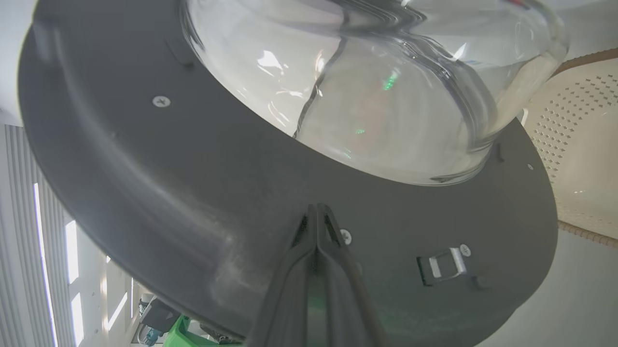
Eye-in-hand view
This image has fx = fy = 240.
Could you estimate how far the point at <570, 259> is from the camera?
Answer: Close to 407 mm.
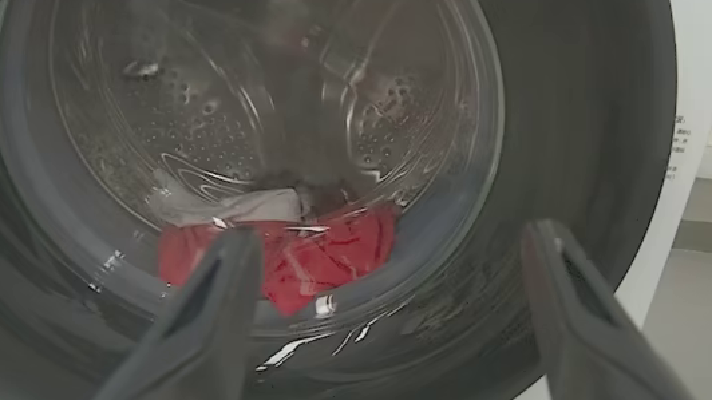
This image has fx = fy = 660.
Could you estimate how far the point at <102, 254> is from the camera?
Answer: Close to 469 mm.
